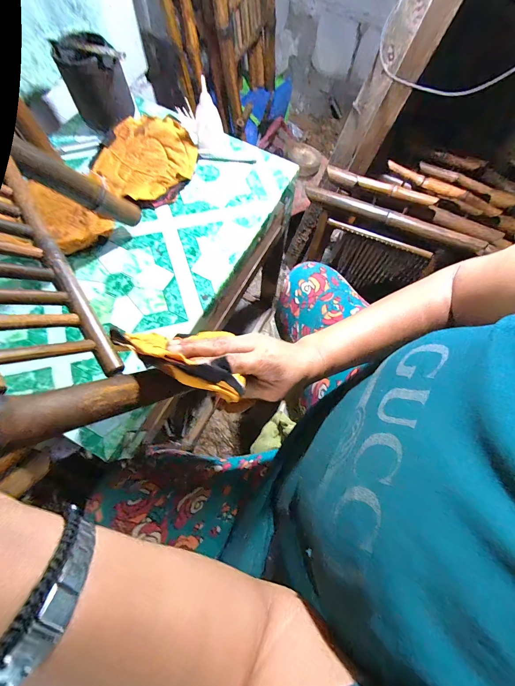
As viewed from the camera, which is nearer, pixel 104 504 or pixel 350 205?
pixel 104 504

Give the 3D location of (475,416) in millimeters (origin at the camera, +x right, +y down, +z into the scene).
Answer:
(131, 44, 176)

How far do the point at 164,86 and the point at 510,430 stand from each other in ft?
3.30

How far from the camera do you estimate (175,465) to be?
1.466 feet

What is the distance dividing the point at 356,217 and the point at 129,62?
65.6 centimetres

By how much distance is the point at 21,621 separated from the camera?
4.00 inches

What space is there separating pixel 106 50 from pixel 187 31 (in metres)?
0.33

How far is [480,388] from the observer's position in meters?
0.19

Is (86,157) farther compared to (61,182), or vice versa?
(86,157)

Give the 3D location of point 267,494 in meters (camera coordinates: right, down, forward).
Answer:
(0.014, 0.212, 0.409)

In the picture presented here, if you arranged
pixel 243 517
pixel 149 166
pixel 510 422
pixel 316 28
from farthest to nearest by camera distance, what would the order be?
pixel 316 28, pixel 149 166, pixel 243 517, pixel 510 422

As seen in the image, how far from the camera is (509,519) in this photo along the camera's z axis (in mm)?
130

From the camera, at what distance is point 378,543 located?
0.548 ft

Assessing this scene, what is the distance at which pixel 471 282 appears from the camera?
11.74 inches

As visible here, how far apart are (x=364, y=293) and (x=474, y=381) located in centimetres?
71.3

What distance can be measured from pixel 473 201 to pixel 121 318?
0.72m

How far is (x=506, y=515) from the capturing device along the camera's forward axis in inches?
5.16

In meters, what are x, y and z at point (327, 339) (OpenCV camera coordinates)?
(0.084, -0.004, 0.349)

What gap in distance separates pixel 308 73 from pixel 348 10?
22.0 centimetres

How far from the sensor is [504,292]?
256 mm

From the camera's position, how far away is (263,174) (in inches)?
19.50

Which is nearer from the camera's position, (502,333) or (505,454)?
(505,454)

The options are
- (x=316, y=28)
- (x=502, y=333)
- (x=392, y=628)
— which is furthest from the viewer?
(x=316, y=28)
